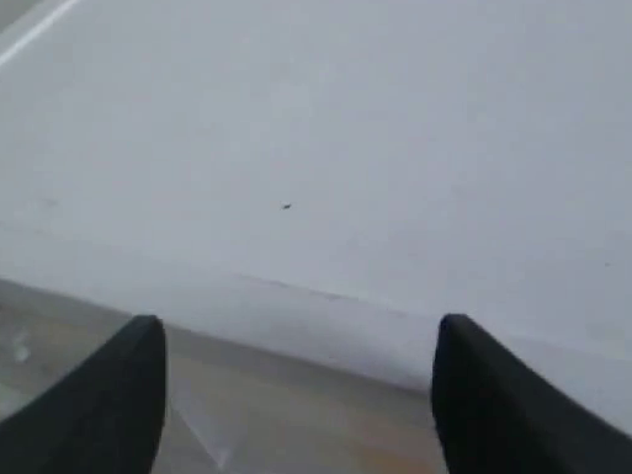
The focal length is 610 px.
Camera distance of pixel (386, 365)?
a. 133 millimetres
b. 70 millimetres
a
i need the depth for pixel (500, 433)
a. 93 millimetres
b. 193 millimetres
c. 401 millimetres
a
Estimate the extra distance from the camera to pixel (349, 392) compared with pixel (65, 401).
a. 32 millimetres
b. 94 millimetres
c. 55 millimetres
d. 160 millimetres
c
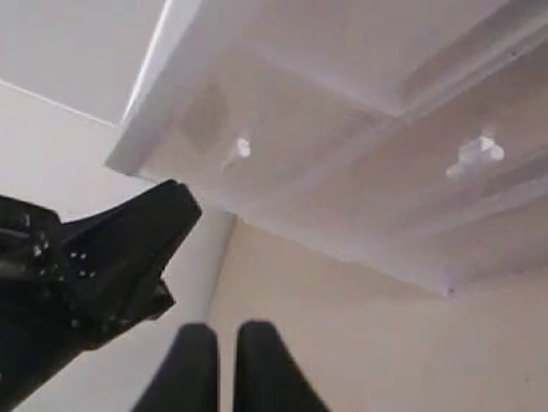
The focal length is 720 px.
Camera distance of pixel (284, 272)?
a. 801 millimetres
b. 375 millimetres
a
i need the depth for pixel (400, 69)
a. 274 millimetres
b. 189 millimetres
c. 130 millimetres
a
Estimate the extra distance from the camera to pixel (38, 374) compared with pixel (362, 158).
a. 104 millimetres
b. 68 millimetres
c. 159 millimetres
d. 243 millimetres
b
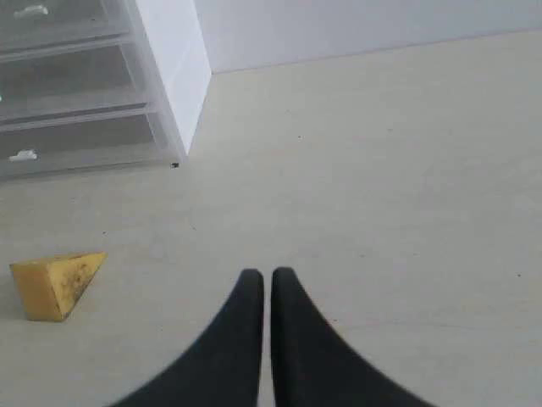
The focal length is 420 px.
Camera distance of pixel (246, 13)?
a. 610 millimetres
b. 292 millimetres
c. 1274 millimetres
a
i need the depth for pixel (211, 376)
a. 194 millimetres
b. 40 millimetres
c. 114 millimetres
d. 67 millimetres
d
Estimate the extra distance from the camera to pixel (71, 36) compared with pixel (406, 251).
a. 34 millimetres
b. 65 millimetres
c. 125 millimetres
b
